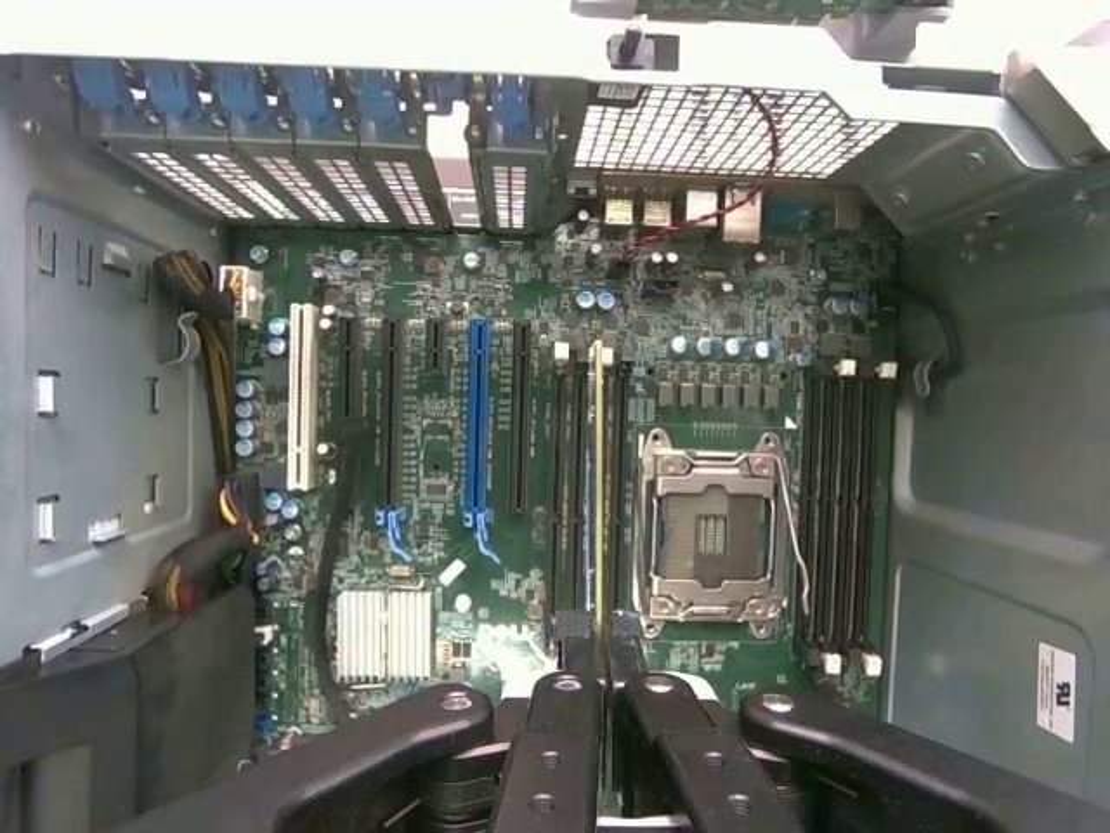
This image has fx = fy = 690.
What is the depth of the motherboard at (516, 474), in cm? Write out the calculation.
Real size ~ 30.5 cm
Edge pixels: (264, 489), (888, 452)
Size in the image = sqrt((888 - 264)**2 + (489 - 452)**2) = 625 px
Depth = focal length * real size / size in the image = 690 * 30.5 / 625 = 33.7 cm
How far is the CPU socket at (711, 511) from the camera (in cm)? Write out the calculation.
Real size ~ 8.3 cm
Edge pixels: (710, 619), (713, 451)
Size in the image = sqrt((713 - 710)**2 + (619 - 451)**2) = 168 px
Depth = focal length * real size / size in the image = 690 * 8.3 / 168 = 34.1 cm
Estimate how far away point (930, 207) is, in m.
0.26
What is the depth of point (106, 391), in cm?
23.5
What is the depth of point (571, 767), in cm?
8.2
